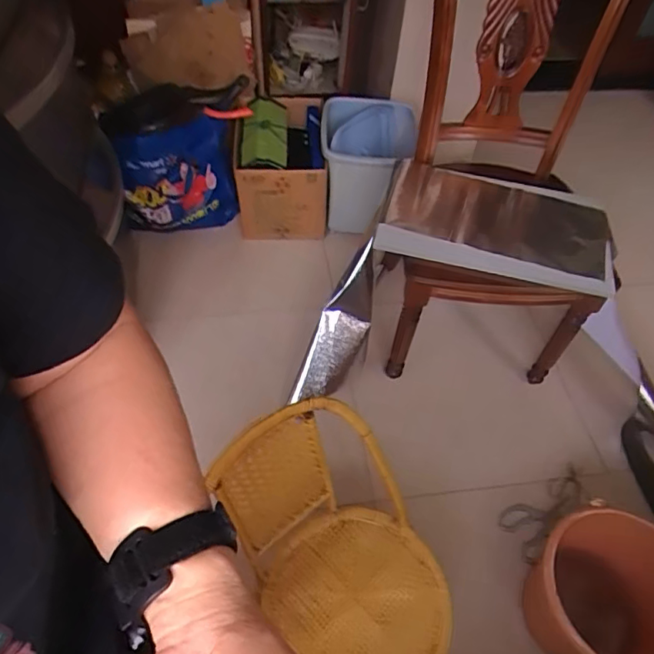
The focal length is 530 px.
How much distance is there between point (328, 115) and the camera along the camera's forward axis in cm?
169.5

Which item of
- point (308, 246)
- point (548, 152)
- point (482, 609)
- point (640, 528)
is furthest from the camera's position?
point (308, 246)

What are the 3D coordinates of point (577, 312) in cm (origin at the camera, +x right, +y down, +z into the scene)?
(57.3, -3.3, 120.5)

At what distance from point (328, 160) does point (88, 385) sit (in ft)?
4.294

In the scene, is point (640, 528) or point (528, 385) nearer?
point (640, 528)

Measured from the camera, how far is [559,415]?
55.64 inches

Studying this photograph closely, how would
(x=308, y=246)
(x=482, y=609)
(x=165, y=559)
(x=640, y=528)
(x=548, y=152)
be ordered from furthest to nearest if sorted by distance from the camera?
(x=308, y=246)
(x=548, y=152)
(x=482, y=609)
(x=640, y=528)
(x=165, y=559)

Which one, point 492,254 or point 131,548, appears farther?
point 492,254

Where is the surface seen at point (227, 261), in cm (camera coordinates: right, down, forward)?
(-32.0, -21.1, 169.2)

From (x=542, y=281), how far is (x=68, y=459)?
1.039m

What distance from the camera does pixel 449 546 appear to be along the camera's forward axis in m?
1.191

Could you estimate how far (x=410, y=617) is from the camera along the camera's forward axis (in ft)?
2.890

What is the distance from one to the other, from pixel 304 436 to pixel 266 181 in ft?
2.986

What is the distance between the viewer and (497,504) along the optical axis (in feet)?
4.059

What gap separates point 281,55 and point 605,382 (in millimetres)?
1572

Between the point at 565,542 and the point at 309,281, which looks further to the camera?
the point at 309,281

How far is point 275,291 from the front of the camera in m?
1.666

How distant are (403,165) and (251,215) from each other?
1.822 ft

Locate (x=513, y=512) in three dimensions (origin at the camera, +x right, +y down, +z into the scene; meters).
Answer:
(0.435, 0.431, 1.229)

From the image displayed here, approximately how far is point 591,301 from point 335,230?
0.843 metres

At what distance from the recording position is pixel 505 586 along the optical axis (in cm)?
114.5

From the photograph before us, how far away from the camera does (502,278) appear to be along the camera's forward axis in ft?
3.687

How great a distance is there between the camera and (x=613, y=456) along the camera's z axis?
136.5 centimetres
